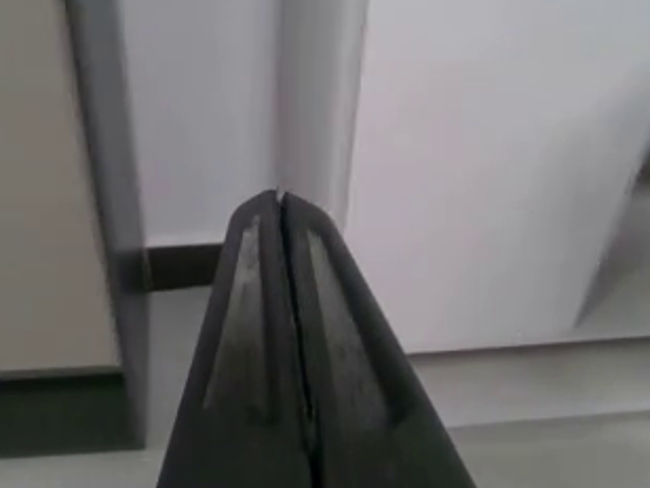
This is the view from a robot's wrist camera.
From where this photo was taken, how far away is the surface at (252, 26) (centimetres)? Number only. 65.5
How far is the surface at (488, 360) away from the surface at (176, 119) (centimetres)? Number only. 39.6
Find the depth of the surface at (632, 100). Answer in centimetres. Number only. 49.5
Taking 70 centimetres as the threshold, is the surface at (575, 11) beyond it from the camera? No.
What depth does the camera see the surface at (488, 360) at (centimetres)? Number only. 71.6
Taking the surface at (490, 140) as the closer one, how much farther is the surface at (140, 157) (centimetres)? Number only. 21.6
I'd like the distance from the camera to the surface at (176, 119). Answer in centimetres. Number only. 69.0
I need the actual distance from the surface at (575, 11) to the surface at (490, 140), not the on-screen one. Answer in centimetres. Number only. 9.4
